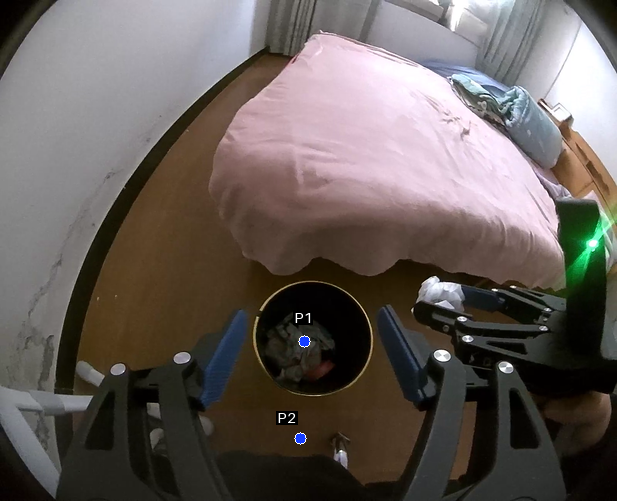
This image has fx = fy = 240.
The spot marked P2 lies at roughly 51.5 cm from the camera.
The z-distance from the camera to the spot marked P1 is 58.8 cm.
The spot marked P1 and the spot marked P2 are 30.4 cm apart.
